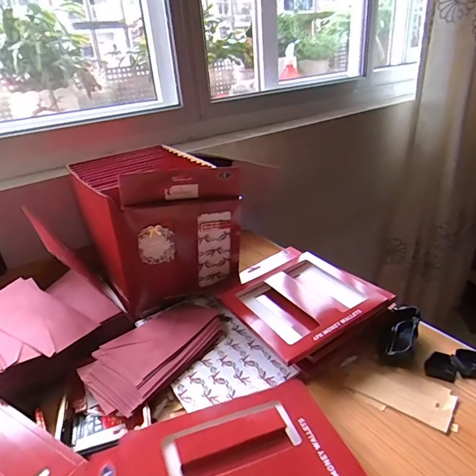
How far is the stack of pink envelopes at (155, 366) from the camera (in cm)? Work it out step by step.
Endpoints: (102, 410), (218, 310)
Actual size ≈ 23.7 cm
Apparent size = √((218 − 102)² + (410 − 310)²) = 153 px
Focal length ≈ 390 px
Depth = focal length × actual size / apparent size = 390 × 23.7 / 153 = 60.4 cm
